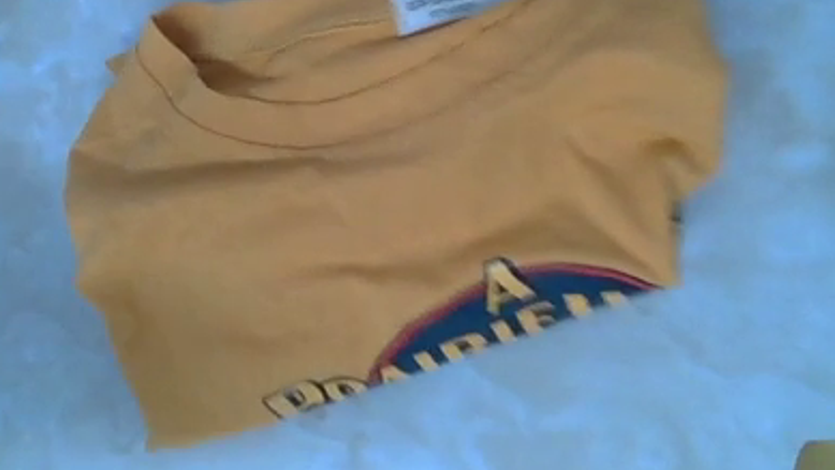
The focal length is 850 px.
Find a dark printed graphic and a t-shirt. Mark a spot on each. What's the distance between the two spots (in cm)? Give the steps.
Dark printed graphic: pixel (520, 325), depth ≈ 30.5 cm
T-shirt: pixel (381, 179), depth ≈ 28.5 cm
Offset across the image ≈ 7.3 cm
Depth offset = 30.5 − 28.5 = 2.0 cm
Straight-line distance = √(offset across the image² + depth offset²) = √(7.3² + 2.0²) = 7.6 cm
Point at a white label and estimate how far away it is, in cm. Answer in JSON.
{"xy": [449, 3], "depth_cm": 29.3}
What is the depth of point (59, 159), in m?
0.387
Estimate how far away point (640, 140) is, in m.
0.279
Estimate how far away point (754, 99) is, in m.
0.320
